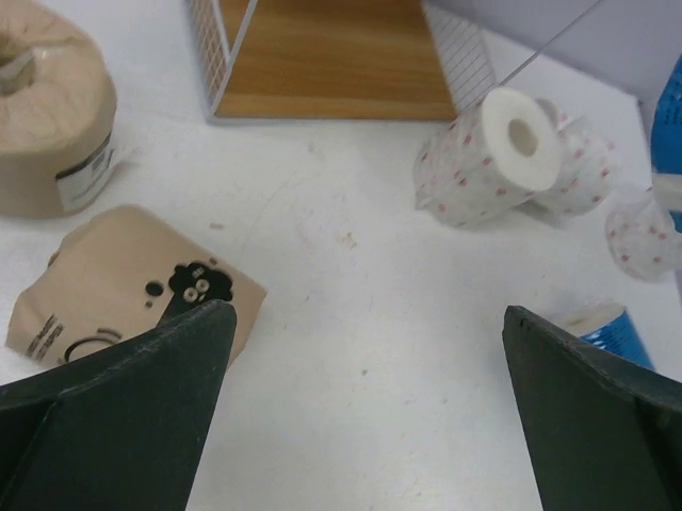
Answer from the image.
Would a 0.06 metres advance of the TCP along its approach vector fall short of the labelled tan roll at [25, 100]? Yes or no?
Yes
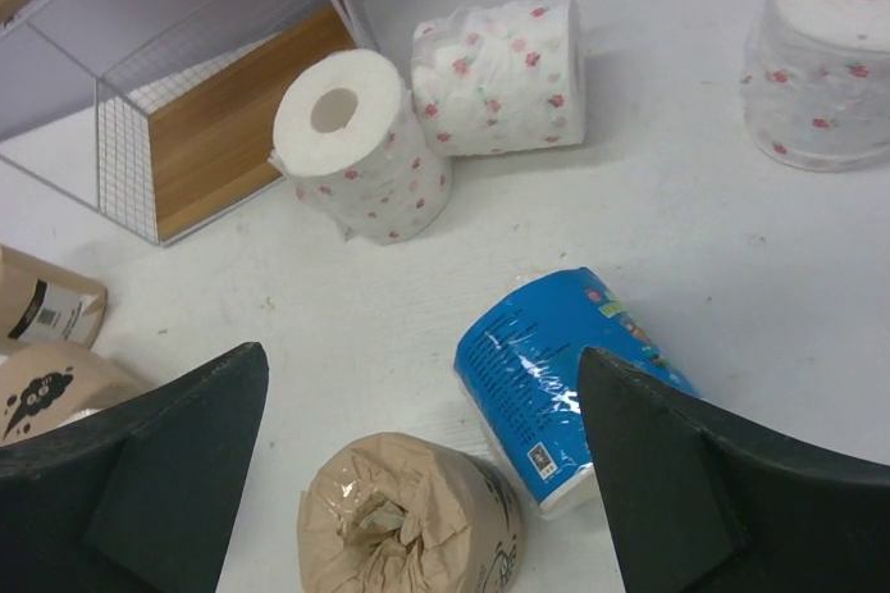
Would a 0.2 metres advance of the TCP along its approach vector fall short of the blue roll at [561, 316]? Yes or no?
No
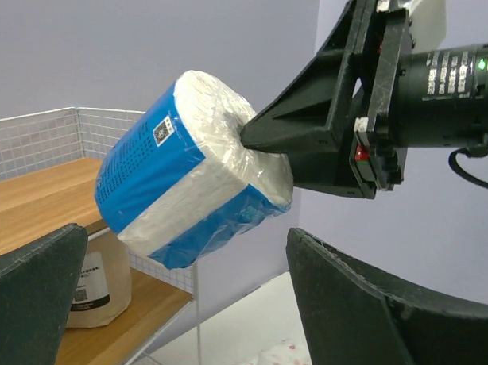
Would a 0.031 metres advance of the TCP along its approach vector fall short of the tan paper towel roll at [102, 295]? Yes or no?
Yes
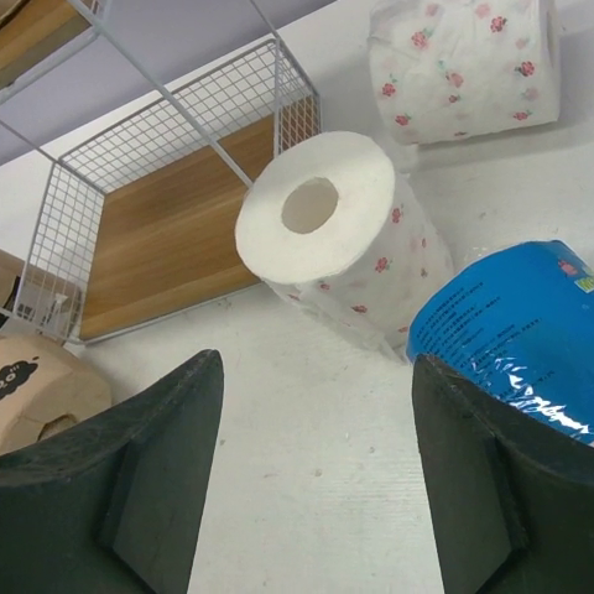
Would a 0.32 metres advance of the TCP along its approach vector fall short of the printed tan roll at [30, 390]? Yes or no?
No
